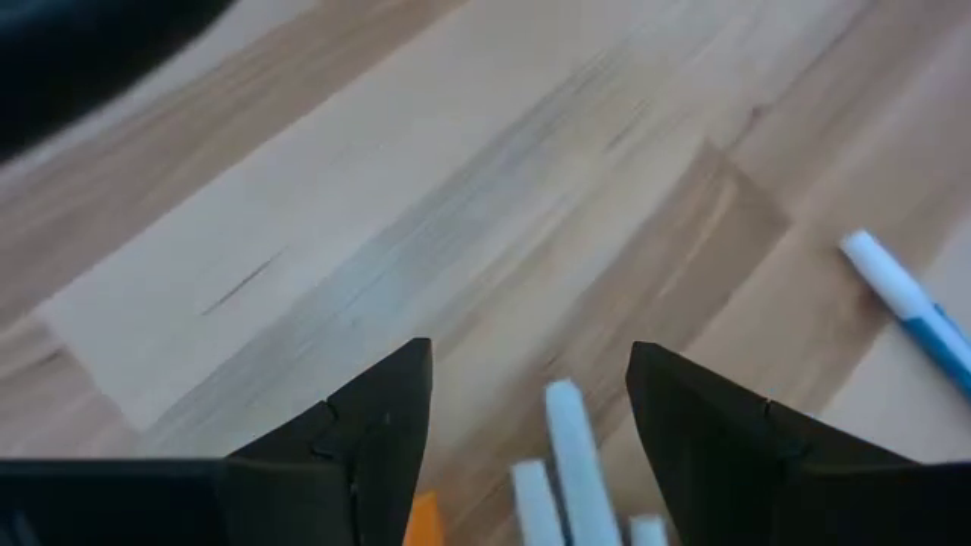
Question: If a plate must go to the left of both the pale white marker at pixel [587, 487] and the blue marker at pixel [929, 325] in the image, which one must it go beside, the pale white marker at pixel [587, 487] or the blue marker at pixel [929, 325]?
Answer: the pale white marker

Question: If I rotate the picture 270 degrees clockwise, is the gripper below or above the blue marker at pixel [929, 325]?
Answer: below

